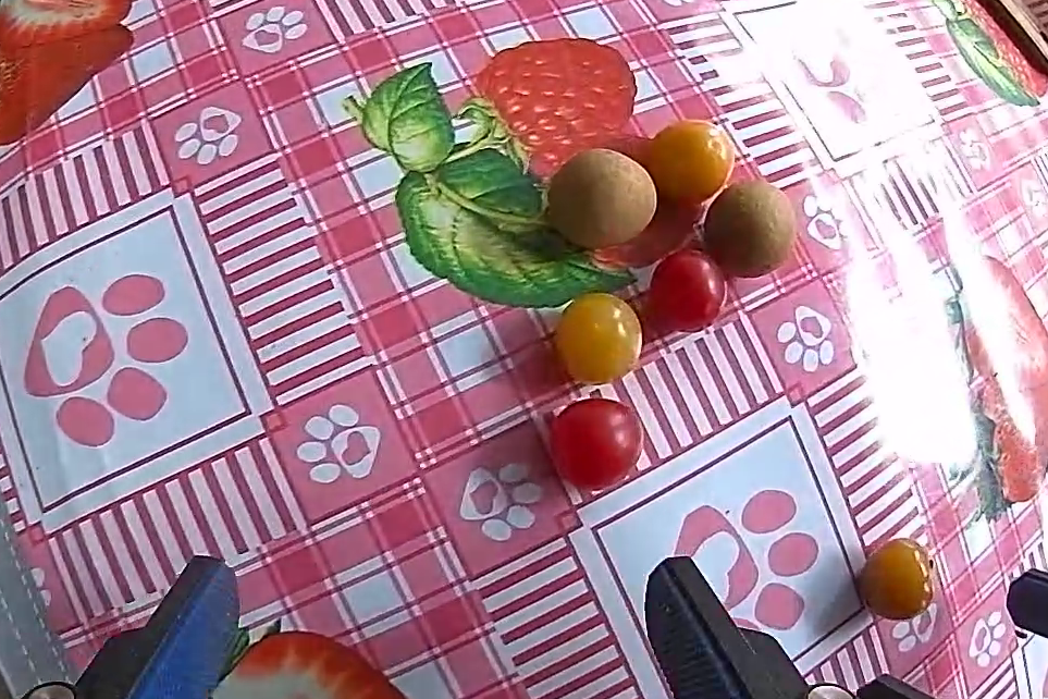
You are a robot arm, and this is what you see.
If the photo is rotated 90 degrees clockwise, which ends up farther left: the red cherry tomato near column 594, row 437 or the yellow cherry tomato near column 600, row 329?
the red cherry tomato
A scanner reads this picture one horizontal line at a time, beginning with the top line. Which of the yellow cherry tomato near column 600, row 329 or the red cherry tomato near column 594, row 437 does it reach first?
the yellow cherry tomato
